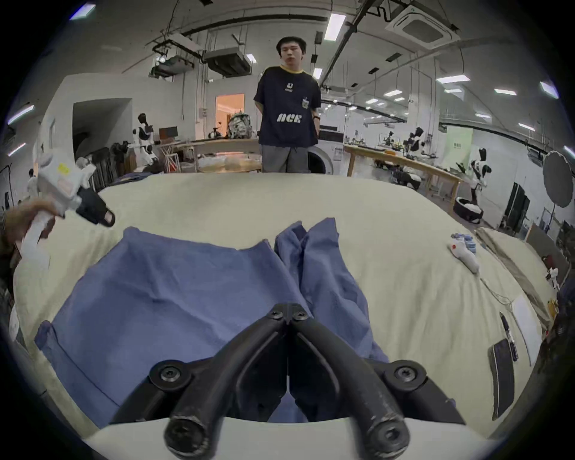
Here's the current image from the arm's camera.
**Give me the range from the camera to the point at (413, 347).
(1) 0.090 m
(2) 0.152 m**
2

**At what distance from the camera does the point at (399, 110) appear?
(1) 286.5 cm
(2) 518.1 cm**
2

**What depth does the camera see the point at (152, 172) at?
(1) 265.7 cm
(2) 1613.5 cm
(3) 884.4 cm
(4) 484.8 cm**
1

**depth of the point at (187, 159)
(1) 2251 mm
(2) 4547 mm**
2

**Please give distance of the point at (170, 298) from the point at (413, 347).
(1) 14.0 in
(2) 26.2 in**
1

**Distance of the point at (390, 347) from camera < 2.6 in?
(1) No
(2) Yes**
1

